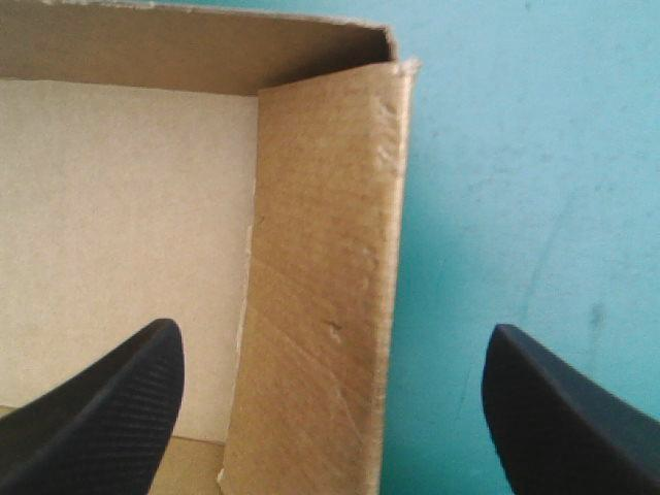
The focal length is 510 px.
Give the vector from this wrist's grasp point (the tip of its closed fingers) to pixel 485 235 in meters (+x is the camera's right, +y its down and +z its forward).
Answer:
(0.071, -0.027, 0.113)

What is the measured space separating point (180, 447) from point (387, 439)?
0.102m

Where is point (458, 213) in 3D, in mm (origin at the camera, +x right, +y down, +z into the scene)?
(60, -4, 237)

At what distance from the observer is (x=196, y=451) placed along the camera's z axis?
0.254 meters

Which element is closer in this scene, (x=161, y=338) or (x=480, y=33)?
(x=161, y=338)

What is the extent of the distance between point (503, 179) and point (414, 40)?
0.249 feet

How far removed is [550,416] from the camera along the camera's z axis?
0.298ft

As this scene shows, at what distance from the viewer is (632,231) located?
0.227 meters

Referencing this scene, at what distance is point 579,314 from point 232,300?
162 mm

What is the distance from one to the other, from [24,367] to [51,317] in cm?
3.2

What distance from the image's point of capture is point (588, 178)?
228 mm

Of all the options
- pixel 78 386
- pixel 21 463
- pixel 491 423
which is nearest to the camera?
pixel 21 463

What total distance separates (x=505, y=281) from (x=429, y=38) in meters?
0.117

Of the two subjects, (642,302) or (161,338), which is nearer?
(161,338)

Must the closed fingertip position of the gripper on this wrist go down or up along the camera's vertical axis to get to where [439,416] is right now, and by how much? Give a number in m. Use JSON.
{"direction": "down", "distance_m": 0.059}

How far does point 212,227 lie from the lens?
253mm

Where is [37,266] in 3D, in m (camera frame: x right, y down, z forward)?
(-0.151, 0.022, 0.267)

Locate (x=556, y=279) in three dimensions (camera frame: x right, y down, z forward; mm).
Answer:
(103, 26, 232)

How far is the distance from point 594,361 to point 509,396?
15.2cm

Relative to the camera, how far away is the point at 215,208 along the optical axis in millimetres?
253

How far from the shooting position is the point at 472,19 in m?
0.232

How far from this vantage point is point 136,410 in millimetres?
96

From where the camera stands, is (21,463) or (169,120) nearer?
(21,463)

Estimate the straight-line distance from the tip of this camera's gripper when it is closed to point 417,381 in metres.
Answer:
0.136

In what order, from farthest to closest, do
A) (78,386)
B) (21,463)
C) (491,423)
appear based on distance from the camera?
(491,423) > (78,386) > (21,463)

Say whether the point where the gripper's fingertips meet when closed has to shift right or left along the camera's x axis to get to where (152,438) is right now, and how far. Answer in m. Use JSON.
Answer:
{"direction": "left", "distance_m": 0.037}

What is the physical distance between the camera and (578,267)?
0.757 feet
